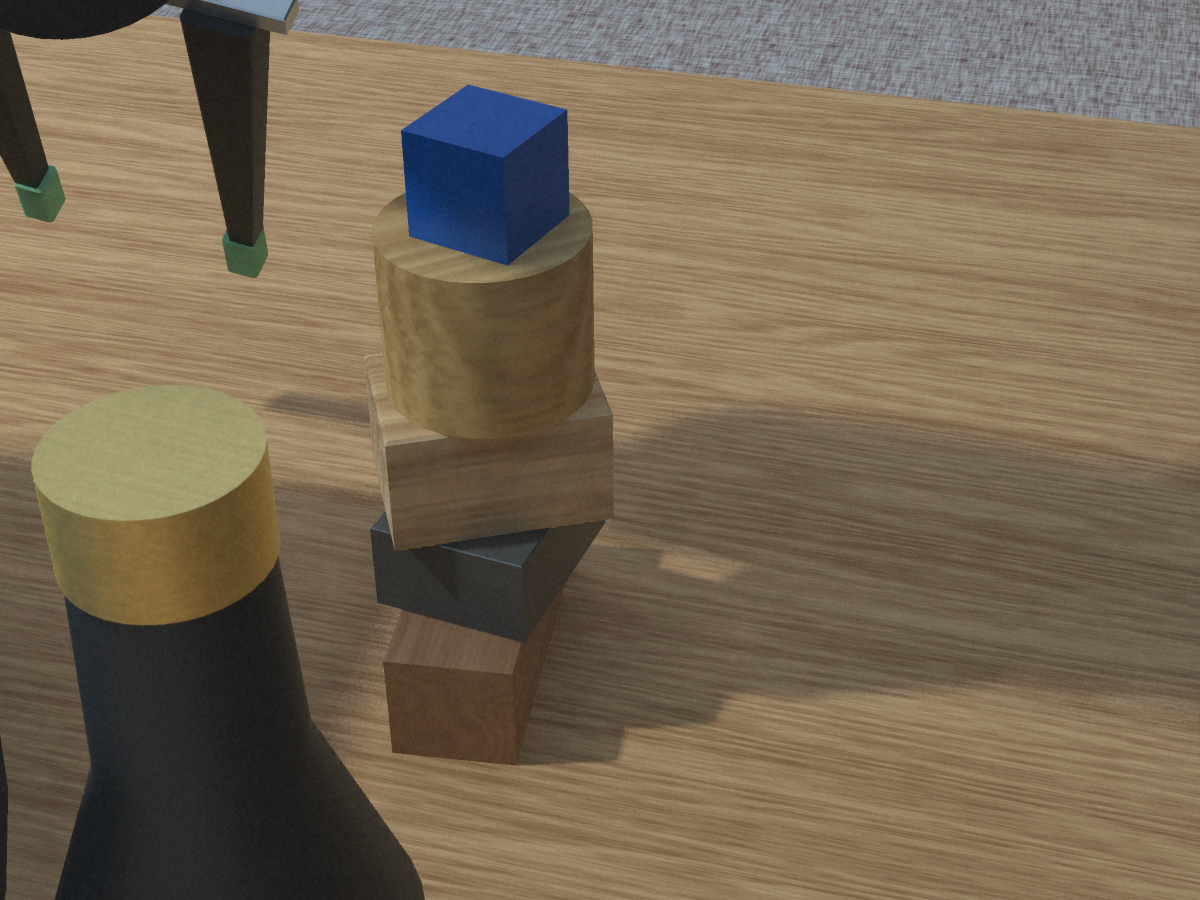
(1) How far is the cylinder near x=486, y=329 from where the picture was taken? Use centimetres.
Solution: ~46.7 cm.
(2) I want to know how far the cylinder near x=486, y=329 is from the cube near x=486, y=173. Use centimetres.
Solution: ~3.8 cm.
(3) So how far away from us is the cube near x=486, y=173 in this picture? Use centimetres.
Solution: ~45.4 cm.
